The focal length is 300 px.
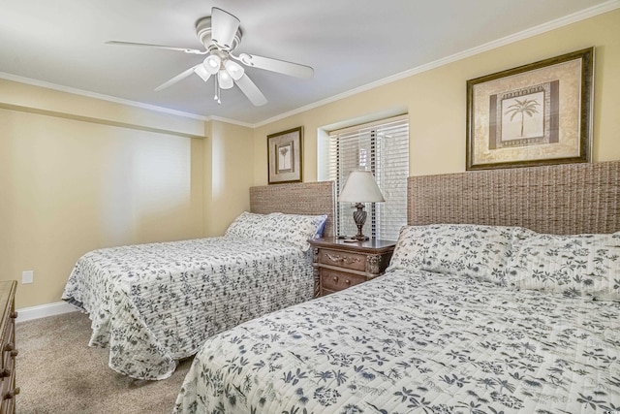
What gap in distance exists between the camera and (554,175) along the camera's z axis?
1.87 metres

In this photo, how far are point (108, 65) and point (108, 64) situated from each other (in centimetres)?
2

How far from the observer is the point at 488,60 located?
2.18 meters

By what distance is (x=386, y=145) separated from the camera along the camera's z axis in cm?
299

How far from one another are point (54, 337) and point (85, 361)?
0.66 meters

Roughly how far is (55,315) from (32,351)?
88 centimetres

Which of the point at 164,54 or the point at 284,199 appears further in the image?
the point at 284,199

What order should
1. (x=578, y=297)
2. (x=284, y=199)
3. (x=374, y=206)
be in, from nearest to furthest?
(x=578, y=297)
(x=374, y=206)
(x=284, y=199)

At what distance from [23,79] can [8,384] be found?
9.46 ft

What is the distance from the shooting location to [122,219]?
341 centimetres

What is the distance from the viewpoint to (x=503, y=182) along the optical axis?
206 centimetres

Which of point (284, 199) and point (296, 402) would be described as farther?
point (284, 199)

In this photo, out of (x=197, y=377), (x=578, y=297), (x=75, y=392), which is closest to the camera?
(x=197, y=377)

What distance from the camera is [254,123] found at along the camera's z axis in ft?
13.9

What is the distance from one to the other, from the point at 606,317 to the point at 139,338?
7.65 ft

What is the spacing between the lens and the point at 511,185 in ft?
6.66

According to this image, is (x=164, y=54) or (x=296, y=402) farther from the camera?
(x=164, y=54)

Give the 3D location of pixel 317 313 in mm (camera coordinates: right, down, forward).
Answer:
(30, 435, 1204)

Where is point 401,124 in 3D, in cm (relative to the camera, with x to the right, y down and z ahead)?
(88, -80, 285)

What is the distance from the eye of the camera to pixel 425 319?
1.16m

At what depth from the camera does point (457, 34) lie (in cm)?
203

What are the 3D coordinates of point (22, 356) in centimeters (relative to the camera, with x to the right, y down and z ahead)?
(-211, 110, 217)

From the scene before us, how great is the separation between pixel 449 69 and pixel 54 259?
4.12 meters
